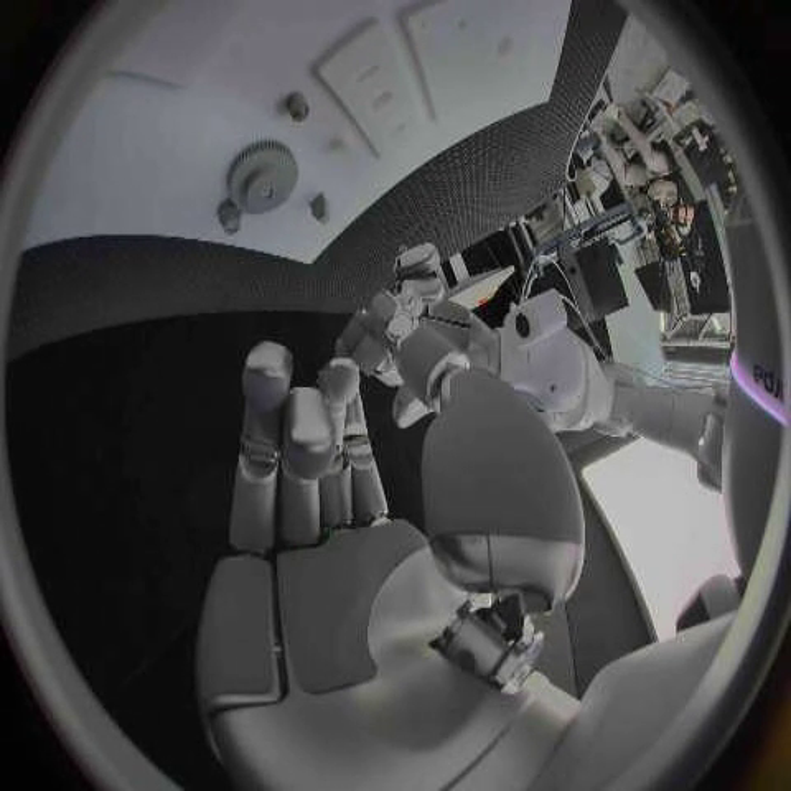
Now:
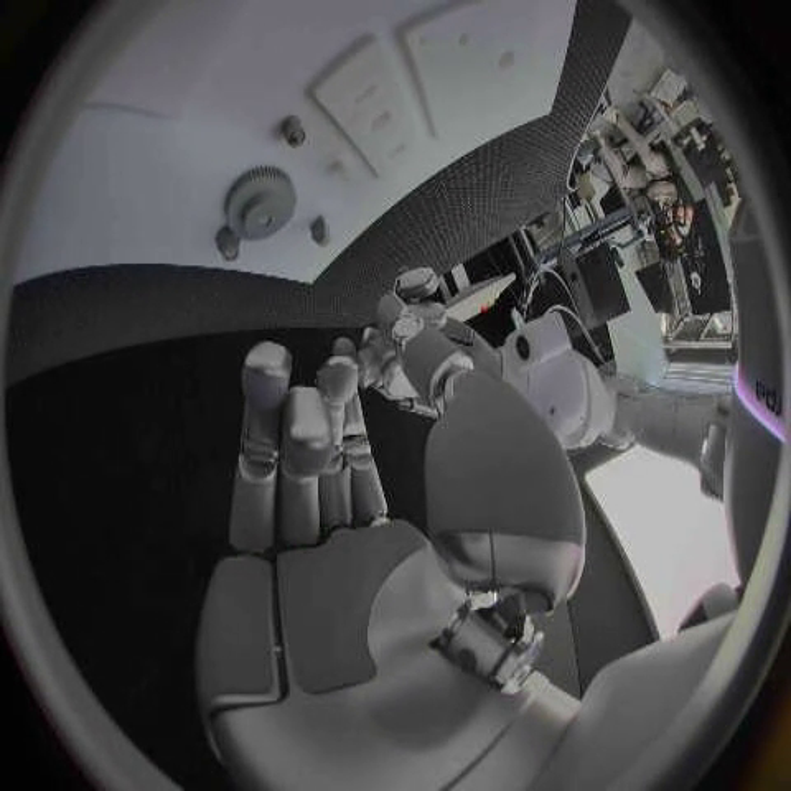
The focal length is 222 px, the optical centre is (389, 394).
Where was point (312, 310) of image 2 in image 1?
[310, 292]
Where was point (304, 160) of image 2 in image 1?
[306, 136]
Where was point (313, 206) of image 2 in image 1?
[315, 183]
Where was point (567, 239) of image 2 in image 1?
[567, 233]
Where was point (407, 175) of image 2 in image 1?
[407, 156]
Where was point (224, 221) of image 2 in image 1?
[227, 194]
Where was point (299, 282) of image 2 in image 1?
[298, 262]
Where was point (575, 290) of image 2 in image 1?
[575, 284]
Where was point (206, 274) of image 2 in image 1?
[207, 248]
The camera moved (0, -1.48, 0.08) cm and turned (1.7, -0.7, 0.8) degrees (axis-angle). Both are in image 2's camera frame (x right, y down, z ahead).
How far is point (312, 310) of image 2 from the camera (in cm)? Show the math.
Match in image 1: (310, 292)
Lens distortion: too large to triangulate
Depth ≈ 41.2 cm
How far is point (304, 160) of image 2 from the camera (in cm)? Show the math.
Match in image 1: (306, 136)
Lens distortion: too large to triangulate
Depth ≈ 13.2 cm
